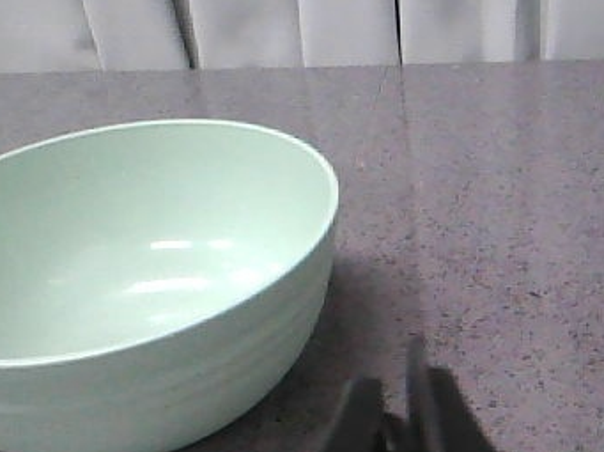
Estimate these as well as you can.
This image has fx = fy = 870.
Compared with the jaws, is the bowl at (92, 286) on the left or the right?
left

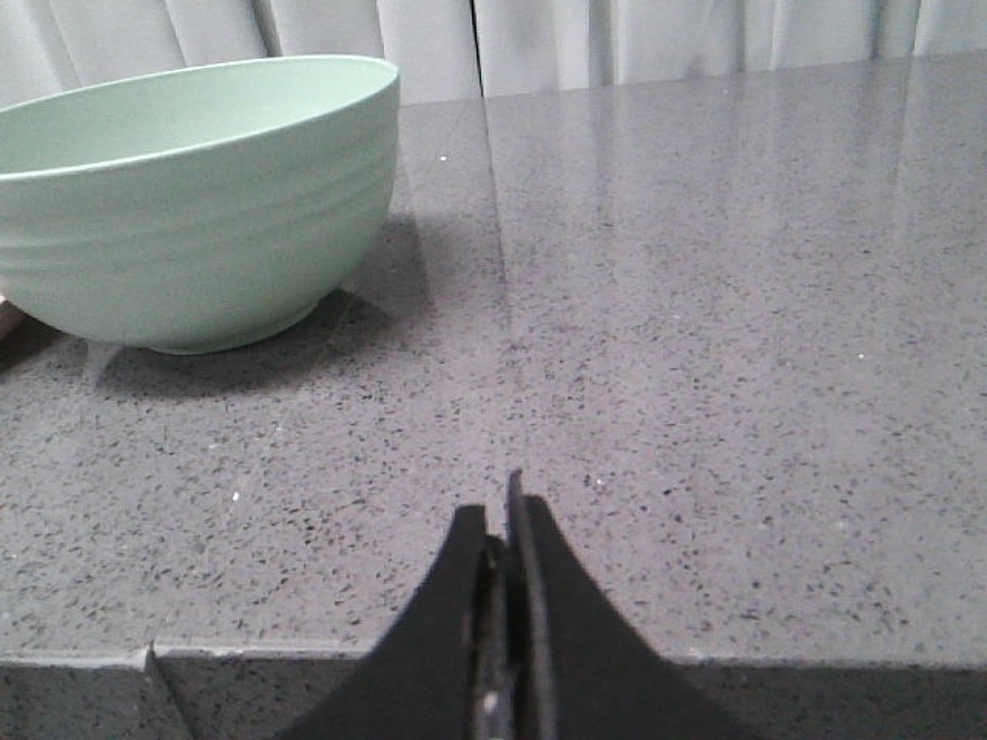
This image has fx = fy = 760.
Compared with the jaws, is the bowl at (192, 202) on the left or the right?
left

